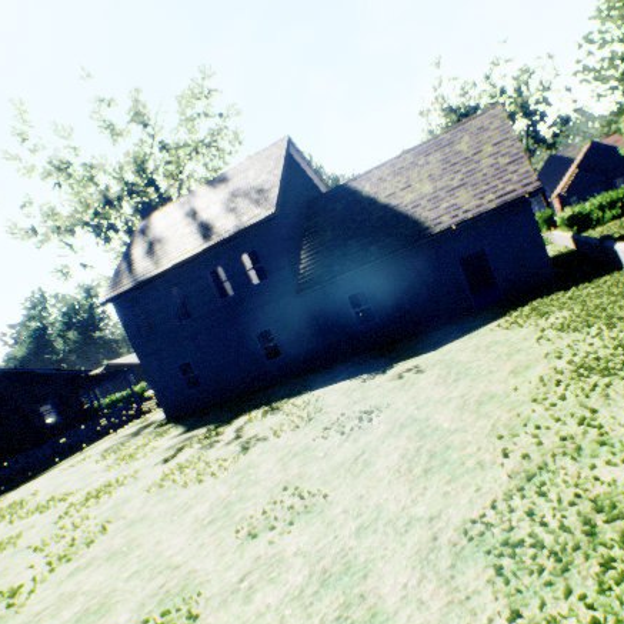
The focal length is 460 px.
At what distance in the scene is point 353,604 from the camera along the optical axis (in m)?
4.16

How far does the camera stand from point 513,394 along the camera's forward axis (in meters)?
7.48

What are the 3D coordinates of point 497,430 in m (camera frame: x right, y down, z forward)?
(2.75, 1.76, 6.41)

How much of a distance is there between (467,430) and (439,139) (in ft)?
59.6

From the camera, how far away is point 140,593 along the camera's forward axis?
6.39 metres

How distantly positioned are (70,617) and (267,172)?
20127 mm

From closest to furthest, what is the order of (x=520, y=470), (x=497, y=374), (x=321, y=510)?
(x=520, y=470) < (x=321, y=510) < (x=497, y=374)

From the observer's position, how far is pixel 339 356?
20410 millimetres

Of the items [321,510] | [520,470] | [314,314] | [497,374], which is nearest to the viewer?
[520,470]

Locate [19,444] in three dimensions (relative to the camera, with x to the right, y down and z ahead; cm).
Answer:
(-1808, 839, 3017)

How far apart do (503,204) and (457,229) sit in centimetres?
182

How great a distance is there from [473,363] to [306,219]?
15368 millimetres

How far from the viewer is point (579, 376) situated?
22.9ft

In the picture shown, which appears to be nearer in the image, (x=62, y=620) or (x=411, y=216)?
(x=62, y=620)

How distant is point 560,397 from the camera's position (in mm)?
6409

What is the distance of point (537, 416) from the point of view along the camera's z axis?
6.29 meters

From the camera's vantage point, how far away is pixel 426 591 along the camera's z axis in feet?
12.7

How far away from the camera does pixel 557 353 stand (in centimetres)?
858

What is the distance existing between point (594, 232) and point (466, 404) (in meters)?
26.1

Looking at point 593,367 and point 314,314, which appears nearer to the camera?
point 593,367

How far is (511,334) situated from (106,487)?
12.8 meters

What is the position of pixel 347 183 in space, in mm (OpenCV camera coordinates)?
(1940, -6568, 23935)
